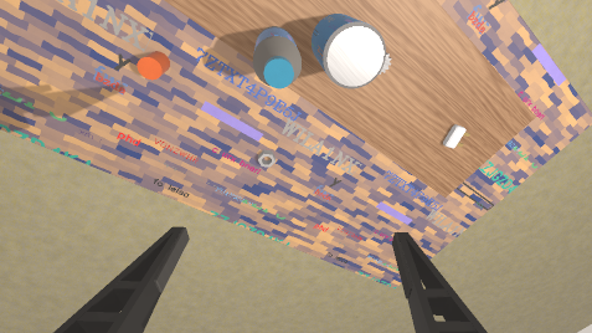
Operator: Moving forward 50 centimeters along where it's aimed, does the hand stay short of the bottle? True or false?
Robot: false
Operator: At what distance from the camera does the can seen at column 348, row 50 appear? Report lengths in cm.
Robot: around 32.0 centimeters
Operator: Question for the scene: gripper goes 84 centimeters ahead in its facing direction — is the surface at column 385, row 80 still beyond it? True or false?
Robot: false
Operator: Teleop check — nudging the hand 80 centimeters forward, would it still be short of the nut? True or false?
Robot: false
